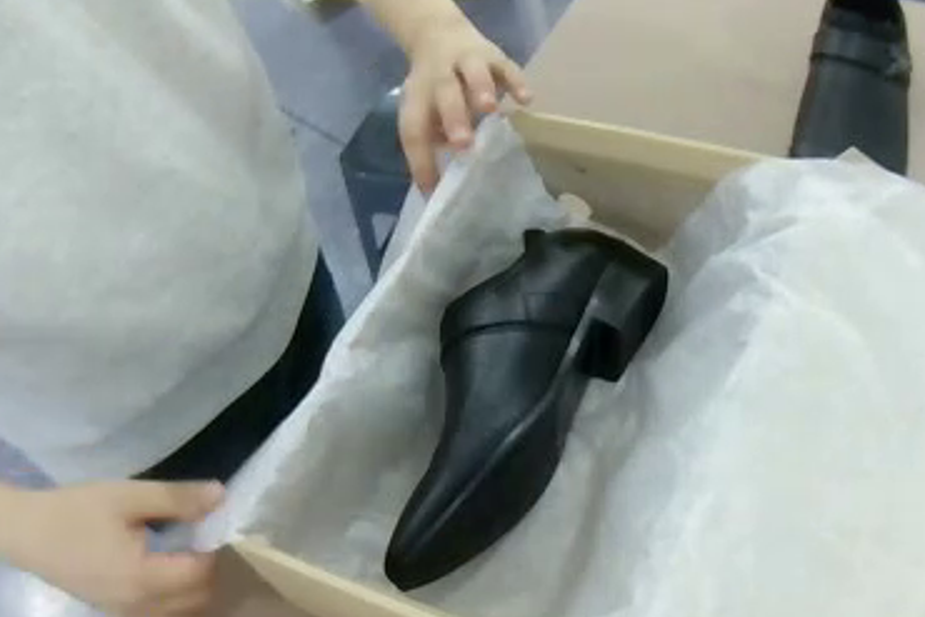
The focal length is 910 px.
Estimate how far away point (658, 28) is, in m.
0.77
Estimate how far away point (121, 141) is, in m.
0.53
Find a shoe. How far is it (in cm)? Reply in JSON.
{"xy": [561, 320], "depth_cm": 49.9}
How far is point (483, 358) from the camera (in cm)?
49.1
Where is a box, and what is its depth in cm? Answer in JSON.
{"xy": [643, 181], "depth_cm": 57.1}
